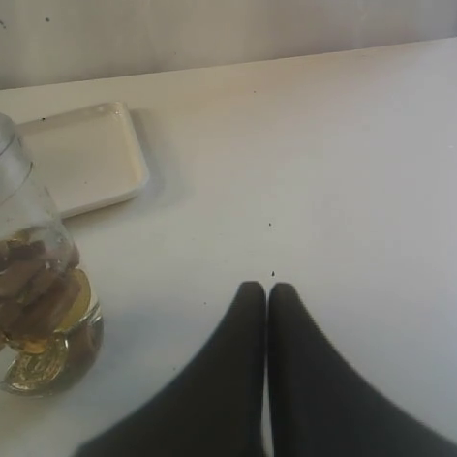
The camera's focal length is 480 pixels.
The distance from the camera to the tray at (88, 157) comes out to 508 mm.
